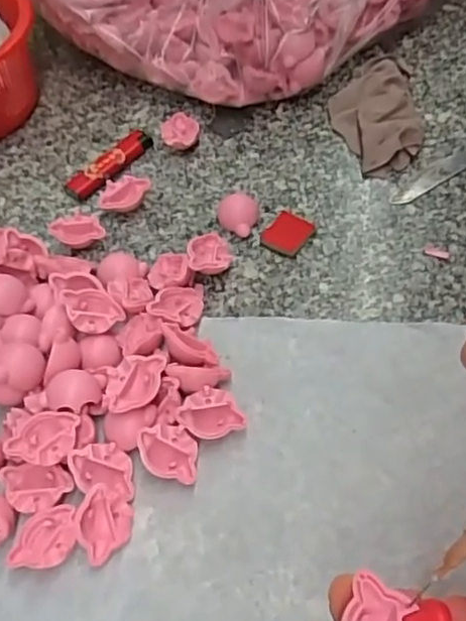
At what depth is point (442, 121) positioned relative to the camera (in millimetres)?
478

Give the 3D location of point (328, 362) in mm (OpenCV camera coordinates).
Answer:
(57, 31, 365)

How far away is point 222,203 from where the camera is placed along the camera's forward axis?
442 mm

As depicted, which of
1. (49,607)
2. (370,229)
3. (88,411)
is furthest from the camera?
(370,229)

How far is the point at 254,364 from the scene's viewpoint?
37.2 centimetres

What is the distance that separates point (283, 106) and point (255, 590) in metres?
0.367

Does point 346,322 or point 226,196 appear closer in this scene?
point 346,322

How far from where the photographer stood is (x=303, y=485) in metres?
0.322

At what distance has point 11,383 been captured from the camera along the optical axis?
357mm

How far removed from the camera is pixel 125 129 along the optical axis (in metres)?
0.517

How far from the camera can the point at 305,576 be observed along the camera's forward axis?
29.7 centimetres

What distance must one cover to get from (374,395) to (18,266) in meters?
0.239

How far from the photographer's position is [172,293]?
39.4cm

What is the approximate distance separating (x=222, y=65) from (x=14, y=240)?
20.2cm

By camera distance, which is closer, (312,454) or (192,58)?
(312,454)

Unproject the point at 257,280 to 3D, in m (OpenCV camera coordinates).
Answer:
(0.017, -0.019, 0.410)

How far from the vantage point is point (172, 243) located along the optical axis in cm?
43.8

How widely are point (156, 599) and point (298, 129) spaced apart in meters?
0.352

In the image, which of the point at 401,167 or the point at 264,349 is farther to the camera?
the point at 401,167

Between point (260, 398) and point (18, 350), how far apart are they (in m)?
0.140

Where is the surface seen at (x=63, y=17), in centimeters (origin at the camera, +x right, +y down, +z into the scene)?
(-12.6, -22.0, 50.2)

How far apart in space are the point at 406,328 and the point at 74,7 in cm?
33.3

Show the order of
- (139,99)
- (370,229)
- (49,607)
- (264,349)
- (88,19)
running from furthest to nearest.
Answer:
(139,99), (88,19), (370,229), (264,349), (49,607)
